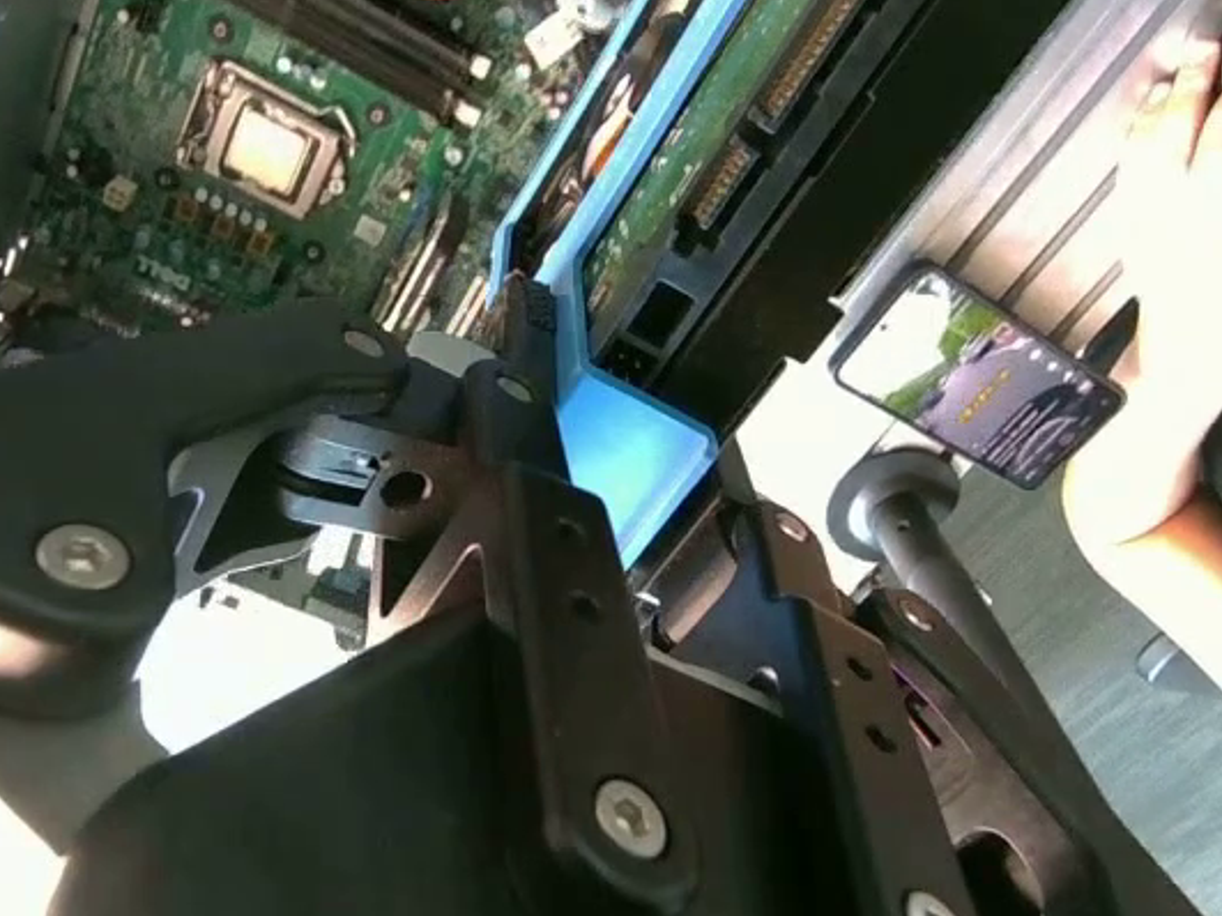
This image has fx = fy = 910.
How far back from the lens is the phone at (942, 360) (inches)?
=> Close to 19.2 inches.
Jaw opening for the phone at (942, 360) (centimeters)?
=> Around 7.7 centimeters, I'd say.
